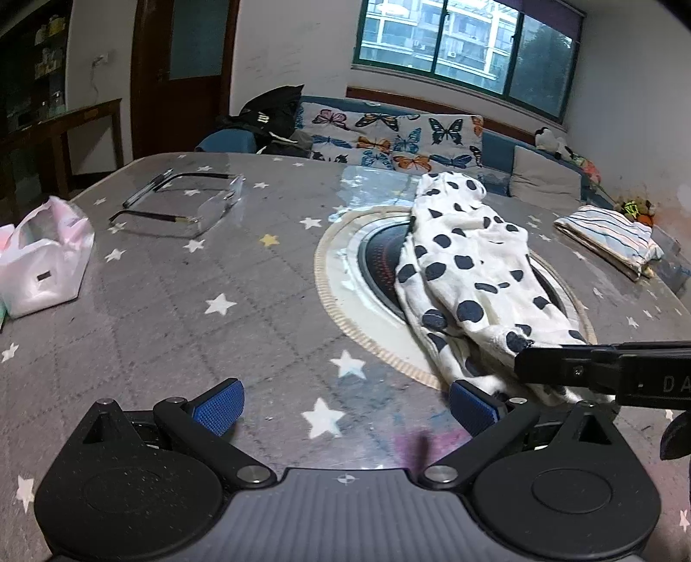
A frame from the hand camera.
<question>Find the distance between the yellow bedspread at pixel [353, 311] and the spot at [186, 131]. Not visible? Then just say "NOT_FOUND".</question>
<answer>NOT_FOUND</answer>
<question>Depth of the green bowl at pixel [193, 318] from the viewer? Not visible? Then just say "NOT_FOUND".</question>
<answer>NOT_FOUND</answer>
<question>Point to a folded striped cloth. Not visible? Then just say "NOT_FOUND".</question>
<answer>[609, 238]</answer>
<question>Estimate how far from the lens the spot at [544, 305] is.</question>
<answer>The camera is 26.4 cm from the spot at [544, 305].</answer>
